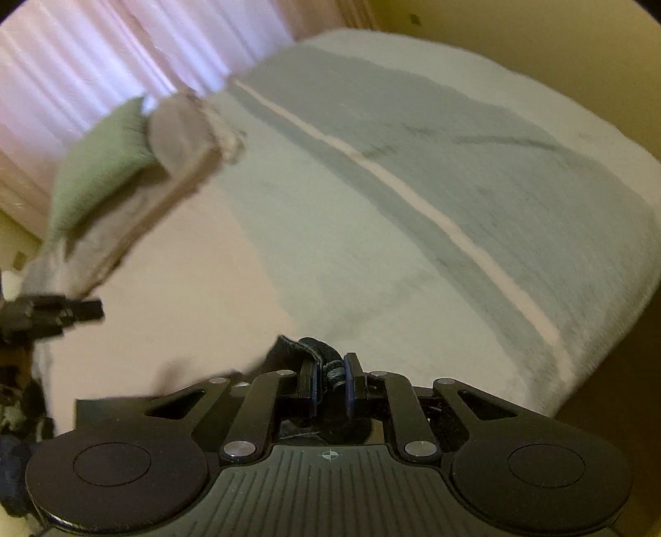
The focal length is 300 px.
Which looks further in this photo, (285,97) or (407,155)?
(285,97)

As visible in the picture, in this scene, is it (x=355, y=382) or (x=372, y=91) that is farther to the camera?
(x=372, y=91)

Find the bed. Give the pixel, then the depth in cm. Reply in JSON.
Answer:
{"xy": [537, 124], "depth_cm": 42.1}

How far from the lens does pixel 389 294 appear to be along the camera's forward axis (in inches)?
15.94

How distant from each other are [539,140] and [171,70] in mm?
1690

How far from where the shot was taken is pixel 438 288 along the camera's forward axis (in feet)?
1.235

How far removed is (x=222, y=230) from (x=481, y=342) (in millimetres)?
559

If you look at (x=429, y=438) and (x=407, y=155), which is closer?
(x=429, y=438)

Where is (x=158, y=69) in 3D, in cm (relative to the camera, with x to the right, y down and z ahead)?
(-87.3, -114.7, 113.5)

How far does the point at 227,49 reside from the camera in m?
1.247

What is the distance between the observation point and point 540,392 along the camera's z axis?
0.867 ft

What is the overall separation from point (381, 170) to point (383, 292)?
242 mm

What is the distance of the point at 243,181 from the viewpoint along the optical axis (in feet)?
2.288

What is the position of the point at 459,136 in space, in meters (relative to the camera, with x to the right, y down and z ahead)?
(0.257, -0.281, 0.483)

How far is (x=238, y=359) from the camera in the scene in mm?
476

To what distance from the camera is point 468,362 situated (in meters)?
0.319

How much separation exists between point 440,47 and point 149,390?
1.189m

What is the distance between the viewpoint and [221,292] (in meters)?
0.560
